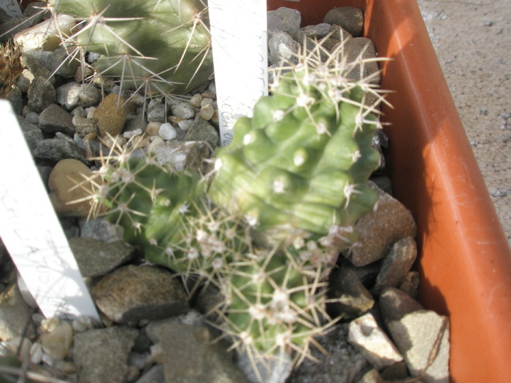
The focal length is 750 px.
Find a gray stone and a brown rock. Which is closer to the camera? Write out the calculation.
Gray stone: pixel (139, 294), depth ~ 20.1 cm
Brown rock: pixel (381, 229), depth ~ 22.6 cm
Comparison: 20.1 < 22.6
Answer: gray stone
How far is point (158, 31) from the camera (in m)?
0.24
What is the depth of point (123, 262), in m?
0.21
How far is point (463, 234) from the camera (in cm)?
20.5
